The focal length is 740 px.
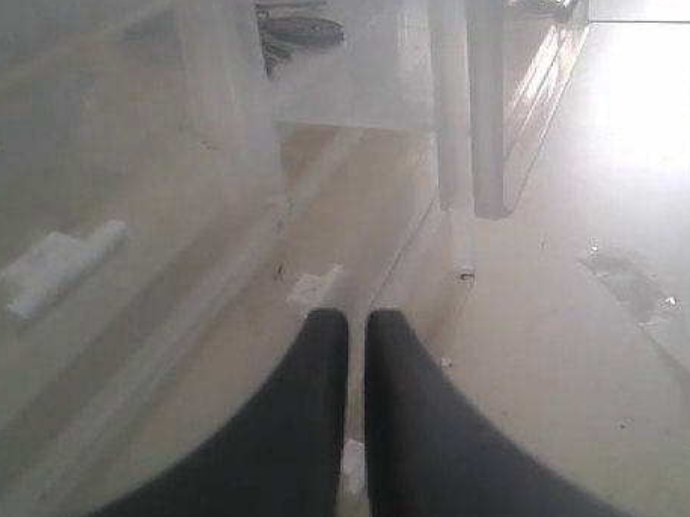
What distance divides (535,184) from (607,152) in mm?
64

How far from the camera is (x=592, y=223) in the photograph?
0.415 m

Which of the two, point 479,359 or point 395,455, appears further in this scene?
point 479,359

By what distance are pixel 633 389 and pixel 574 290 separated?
0.228 feet

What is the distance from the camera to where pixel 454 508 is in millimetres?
64

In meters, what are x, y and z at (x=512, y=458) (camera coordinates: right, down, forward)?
(0.017, 0.020, 0.075)

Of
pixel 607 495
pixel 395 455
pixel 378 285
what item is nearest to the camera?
pixel 395 455

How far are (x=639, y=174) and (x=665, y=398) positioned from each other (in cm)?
19.1

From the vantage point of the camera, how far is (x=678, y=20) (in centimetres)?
67.7

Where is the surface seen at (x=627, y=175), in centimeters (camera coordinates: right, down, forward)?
(17.6, -5.1, 45.5)

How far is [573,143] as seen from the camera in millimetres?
497

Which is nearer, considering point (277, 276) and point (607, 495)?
point (607, 495)

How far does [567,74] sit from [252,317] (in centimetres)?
35.2

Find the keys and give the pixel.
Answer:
[294, 27]

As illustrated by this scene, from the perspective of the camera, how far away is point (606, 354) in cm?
33.0

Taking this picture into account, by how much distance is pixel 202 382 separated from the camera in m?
0.346

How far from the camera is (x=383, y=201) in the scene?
1.514 ft

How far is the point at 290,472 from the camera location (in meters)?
0.072
